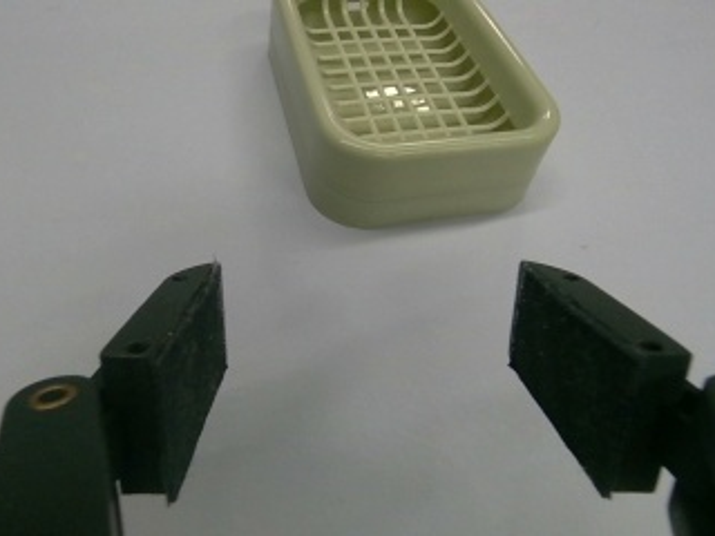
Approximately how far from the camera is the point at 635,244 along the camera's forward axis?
18.4 centimetres

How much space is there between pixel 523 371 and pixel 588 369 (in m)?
0.020

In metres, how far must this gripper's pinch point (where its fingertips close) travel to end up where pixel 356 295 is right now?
0.041

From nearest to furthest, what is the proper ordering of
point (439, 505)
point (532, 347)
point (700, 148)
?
1. point (532, 347)
2. point (439, 505)
3. point (700, 148)

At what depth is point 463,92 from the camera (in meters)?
0.193

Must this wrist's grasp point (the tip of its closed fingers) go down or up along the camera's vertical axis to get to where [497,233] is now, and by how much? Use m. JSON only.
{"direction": "up", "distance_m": 0.020}

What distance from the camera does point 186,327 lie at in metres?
0.075

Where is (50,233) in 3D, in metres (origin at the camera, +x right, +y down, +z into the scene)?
(-0.101, -0.011, 0.151)

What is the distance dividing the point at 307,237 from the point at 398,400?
0.062m

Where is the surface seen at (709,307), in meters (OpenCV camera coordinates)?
(0.118, 0.013, 0.173)

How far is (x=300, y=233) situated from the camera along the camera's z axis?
0.542 feet

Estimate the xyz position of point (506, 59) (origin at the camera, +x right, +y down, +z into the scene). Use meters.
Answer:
(0.055, -0.078, 0.186)

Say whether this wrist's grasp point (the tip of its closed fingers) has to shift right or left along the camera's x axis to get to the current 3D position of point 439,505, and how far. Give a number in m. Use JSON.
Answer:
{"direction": "right", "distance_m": 0.020}

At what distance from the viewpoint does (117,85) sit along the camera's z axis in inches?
7.66

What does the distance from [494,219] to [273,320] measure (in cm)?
9.0

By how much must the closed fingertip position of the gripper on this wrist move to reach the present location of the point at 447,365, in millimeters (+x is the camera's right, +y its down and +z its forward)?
(26, 21, 32)

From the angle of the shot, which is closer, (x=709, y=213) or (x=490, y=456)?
(x=490, y=456)

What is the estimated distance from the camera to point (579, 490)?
0.430 ft

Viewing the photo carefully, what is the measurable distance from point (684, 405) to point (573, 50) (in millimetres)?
234

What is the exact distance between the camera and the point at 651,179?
20.6cm

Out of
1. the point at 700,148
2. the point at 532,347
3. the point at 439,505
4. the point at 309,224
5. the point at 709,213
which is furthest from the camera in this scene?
the point at 700,148

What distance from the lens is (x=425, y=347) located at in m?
0.148

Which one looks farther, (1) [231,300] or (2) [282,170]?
(2) [282,170]

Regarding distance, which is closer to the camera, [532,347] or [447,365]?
[532,347]

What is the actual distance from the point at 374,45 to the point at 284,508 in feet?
0.589

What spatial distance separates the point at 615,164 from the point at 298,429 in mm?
169

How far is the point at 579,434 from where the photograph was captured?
82 mm
